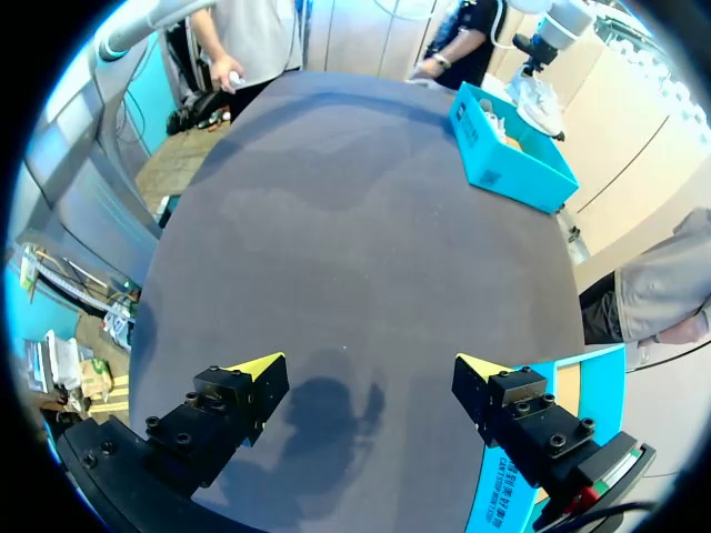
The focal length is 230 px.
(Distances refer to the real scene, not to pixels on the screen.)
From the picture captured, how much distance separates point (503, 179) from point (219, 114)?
245.3 cm

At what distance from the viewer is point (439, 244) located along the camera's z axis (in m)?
0.409

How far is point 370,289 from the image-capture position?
356 millimetres

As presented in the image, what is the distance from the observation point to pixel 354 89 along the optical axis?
614 mm

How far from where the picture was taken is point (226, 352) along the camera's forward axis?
28.2 cm

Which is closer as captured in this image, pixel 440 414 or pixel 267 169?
pixel 440 414

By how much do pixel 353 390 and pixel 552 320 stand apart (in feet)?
1.428

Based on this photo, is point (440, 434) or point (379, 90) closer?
point (440, 434)

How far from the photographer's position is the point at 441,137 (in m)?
0.557

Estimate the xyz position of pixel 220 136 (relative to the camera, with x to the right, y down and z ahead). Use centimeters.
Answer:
(-133.6, -121.4, 148.5)

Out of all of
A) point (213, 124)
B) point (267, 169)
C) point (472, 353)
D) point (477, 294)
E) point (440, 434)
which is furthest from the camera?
point (213, 124)

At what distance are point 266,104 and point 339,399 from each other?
778 mm

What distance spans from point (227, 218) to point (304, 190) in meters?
0.158

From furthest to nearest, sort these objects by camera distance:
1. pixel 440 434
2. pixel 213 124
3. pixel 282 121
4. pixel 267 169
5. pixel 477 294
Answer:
pixel 213 124, pixel 282 121, pixel 267 169, pixel 477 294, pixel 440 434

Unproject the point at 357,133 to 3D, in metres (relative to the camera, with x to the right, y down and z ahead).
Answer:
(-0.035, -0.342, 0.502)

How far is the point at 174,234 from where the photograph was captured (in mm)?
332

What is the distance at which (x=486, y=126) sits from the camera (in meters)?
0.406

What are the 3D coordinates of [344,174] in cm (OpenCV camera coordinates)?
(-5.3, -19.7, 43.9)

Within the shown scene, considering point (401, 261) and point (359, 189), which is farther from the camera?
point (359, 189)

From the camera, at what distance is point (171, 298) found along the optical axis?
0.291m

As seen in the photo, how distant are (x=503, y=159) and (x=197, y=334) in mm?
663

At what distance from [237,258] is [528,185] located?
0.644 meters

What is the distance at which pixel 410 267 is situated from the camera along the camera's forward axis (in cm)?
38.2
